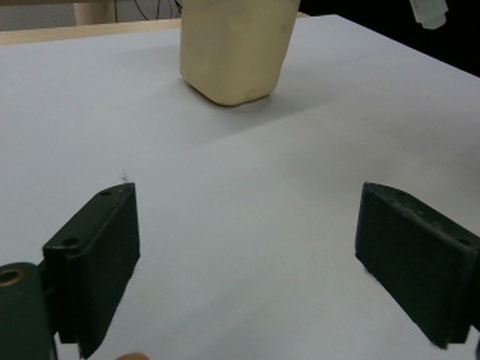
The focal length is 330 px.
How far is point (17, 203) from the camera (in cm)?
19.9
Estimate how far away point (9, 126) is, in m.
0.25
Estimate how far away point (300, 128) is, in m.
0.31
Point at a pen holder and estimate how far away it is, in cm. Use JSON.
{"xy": [237, 50], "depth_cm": 26.9}
